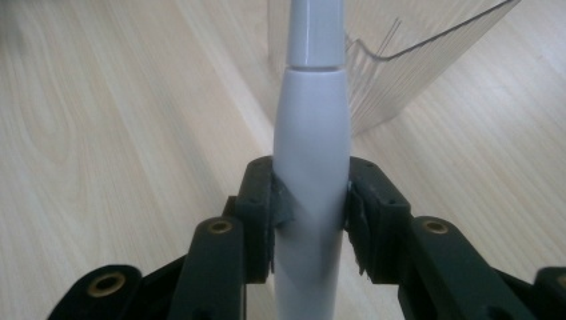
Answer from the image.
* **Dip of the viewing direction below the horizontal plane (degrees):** 69
